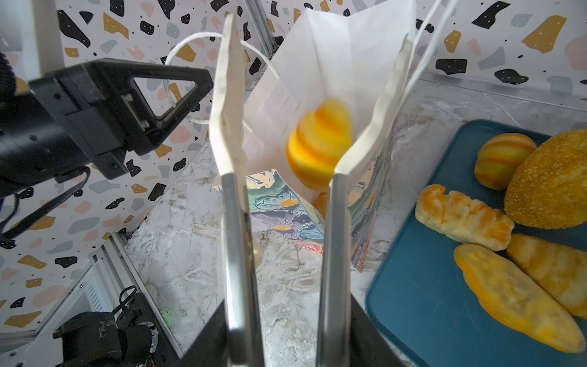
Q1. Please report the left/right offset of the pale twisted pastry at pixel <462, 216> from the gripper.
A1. Right: 9.5 inches

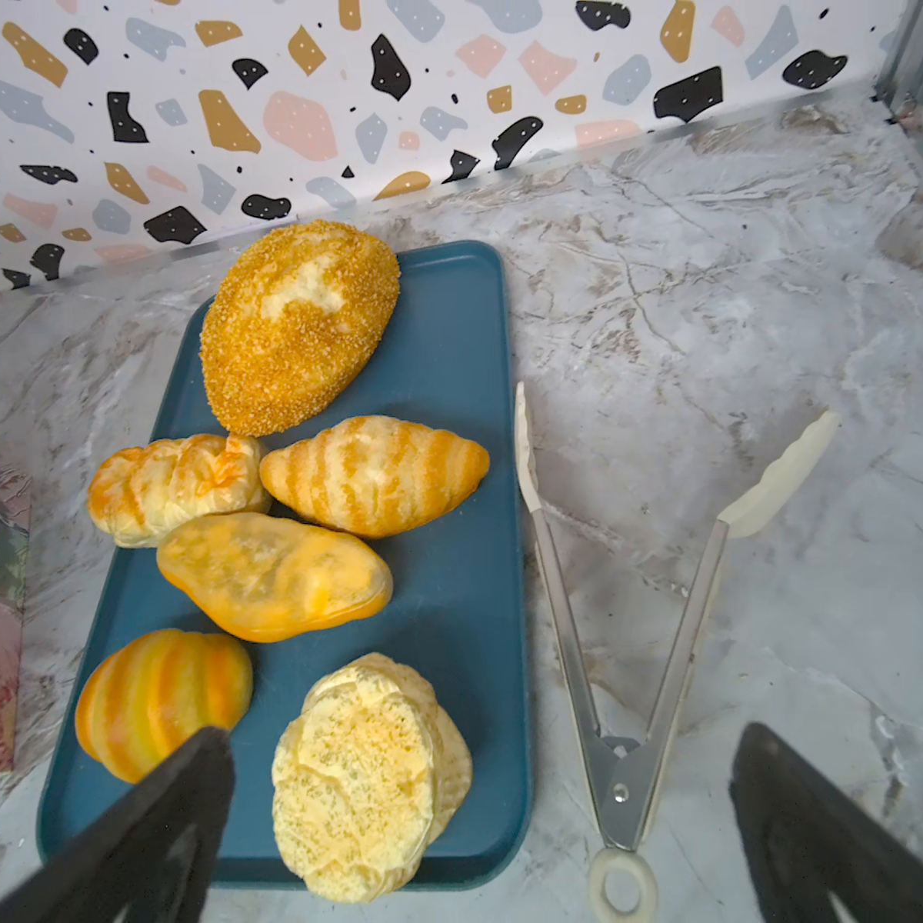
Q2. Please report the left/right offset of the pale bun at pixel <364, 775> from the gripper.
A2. Left: 1.8 inches

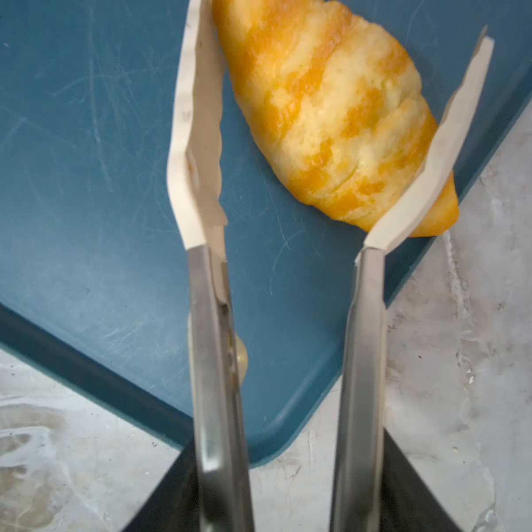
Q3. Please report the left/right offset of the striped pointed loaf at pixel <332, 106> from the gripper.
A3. Right: 0.6 inches

